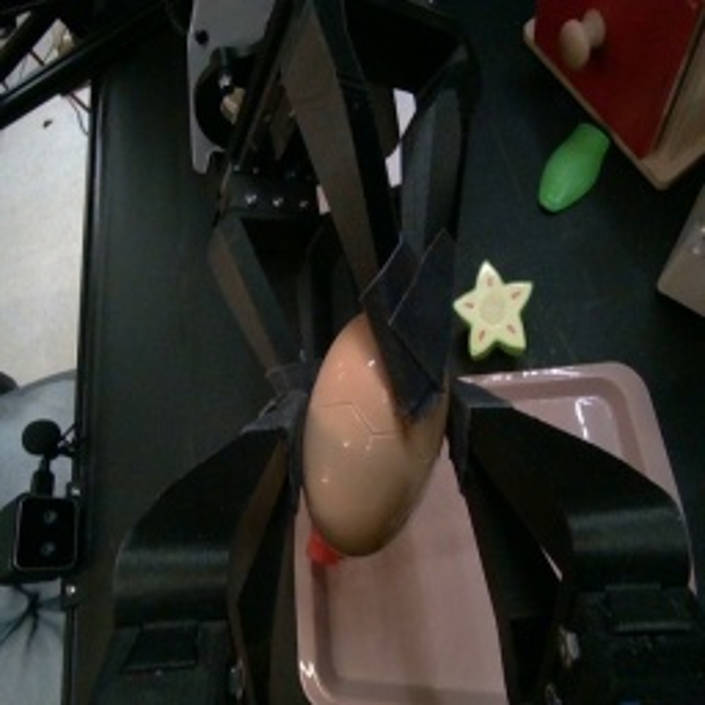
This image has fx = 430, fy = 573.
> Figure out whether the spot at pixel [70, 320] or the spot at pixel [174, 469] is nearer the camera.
the spot at pixel [174, 469]
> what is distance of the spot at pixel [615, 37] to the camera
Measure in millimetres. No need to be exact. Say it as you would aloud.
two hundred sixty millimetres
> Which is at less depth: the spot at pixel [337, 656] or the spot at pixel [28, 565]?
the spot at pixel [337, 656]
